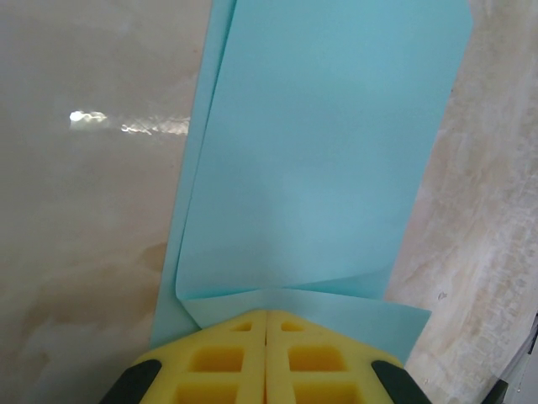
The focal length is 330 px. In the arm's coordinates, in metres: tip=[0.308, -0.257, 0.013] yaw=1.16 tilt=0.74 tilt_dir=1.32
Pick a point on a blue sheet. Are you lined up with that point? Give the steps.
Blue sheet: pixel (313, 132)
Spot straight below the gripper: (263, 323)
Gap right in the image ≈ 0.017 m
Gap up in the image ≈ 0.053 m
Image right, in the arm's axes = (cos(yaw), sin(yaw)) = (cos(1.16), sin(1.16)) = (0.399, 0.917)
Image up, in the arm's axes = (-sin(yaw), cos(yaw)) = (-0.917, 0.399)
Move = gap right × image right + gap up × image up = 0.017 × (0.399, 0.917) + 0.053 × (-0.917, 0.399) = (-0.042, 0.037) m
Goal = tip + move = (0.308, -0.257) + (-0.042, 0.037) = (0.266, -0.220) m
Distance to move = √((-0.042)² + 0.037²) = 0.056 m
Lined up (within 0.02 m)? 0.056 ≥ 0.02, so no
